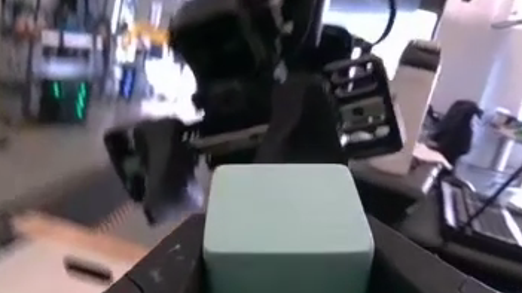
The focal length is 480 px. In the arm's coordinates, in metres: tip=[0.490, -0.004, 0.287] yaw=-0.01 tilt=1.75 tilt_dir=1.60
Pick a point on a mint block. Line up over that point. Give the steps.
Mint block: pixel (286, 262)
Where the gripper would land: (277, 246)
Offset right in the image ≈ -0.002 m
Offset up in the image ≈ -0.023 m
Image right, in the arm's axes = (cos(yaw), sin(yaw)) = (cos(-0.01), sin(-0.01)) = (1.000, -0.010)
Image up, in the arm's axes = (-sin(yaw), cos(yaw)) = (0.010, 1.000)
Move = offset right * image right + offset up * image up = -0.002 * (1.000, -0.010) + (-0.023) * (0.010, 1.000) = (-0.002, -0.023) m
New position = tip + move = (0.490, -0.004) + (-0.002, -0.023) = (0.488, -0.027) m
Distance to move = sqrt((-0.002)^2 + (-0.023)^2) = 0.023 m
Lined up before moving (within 0.02 m)? 0.023 >= 0.02, so no
